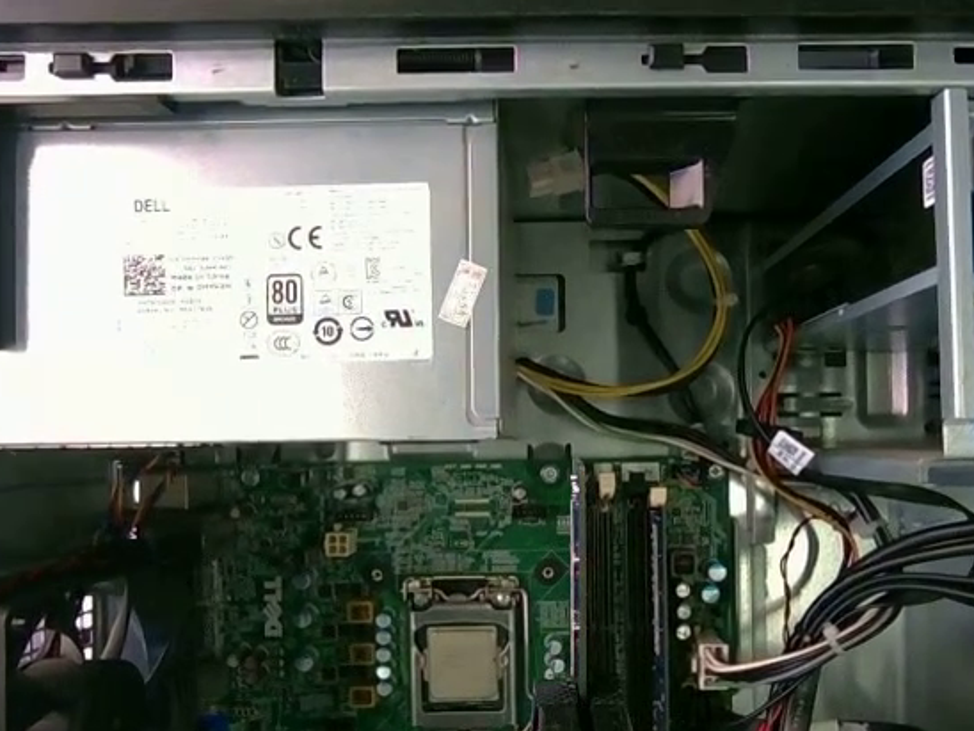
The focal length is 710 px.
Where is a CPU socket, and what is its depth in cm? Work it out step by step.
Pixel: (468, 625)
Opposite edges: (464, 578), (464, 730)
Apparent size = 730 - 578 = 152 px
Actual size ≈ 6.5 cm
Depth = focal length * actual size / apparent size = 710 * 6.5 / 152 = 30.4 cm
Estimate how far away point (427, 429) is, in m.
0.168
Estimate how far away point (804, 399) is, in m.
0.314
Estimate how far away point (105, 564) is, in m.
0.216
